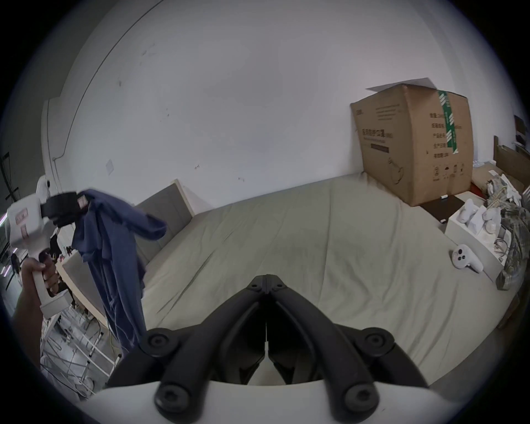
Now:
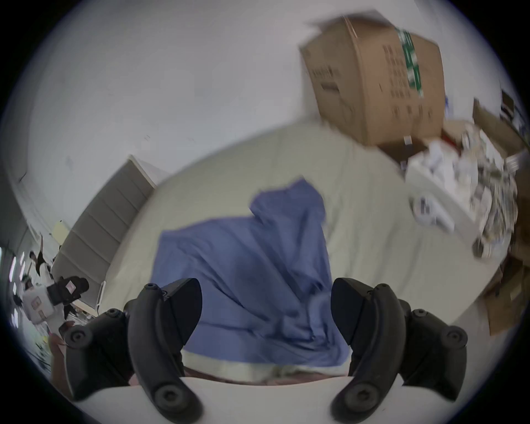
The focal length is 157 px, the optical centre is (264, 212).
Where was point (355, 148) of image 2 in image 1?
[401, 207]
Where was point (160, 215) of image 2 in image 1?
[203, 247]
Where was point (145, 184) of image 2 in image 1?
[185, 211]
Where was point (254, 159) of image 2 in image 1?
[308, 209]
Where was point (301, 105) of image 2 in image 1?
[348, 161]
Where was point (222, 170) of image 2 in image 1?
[275, 215]
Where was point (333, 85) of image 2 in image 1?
[384, 145]
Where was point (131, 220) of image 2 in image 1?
[165, 242]
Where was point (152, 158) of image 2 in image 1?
[198, 188]
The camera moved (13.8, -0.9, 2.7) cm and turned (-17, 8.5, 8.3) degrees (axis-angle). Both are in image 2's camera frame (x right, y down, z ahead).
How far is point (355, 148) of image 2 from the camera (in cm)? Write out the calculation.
In image 1: (401, 207)
Lens distortion: too large to triangulate
Estimated depth ≈ 52.1 cm
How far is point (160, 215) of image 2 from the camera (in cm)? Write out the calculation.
In image 1: (203, 247)
Lens distortion: too large to triangulate
Estimated depth ≈ 72.0 cm
